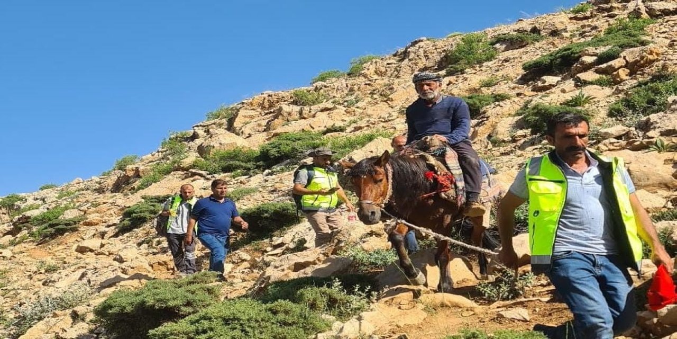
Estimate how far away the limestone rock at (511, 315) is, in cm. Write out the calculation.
Edge pixels: (496, 313), (530, 318)
True size ~ 30.1 cm
Apparent size = sqrt((530 - 496)**2 + (318 - 313)**2) = 34 px
Focal length ~ 550 px
Depth = focal length * true size / apparent size = 550 * 30.1 / 34 = 486.9 cm
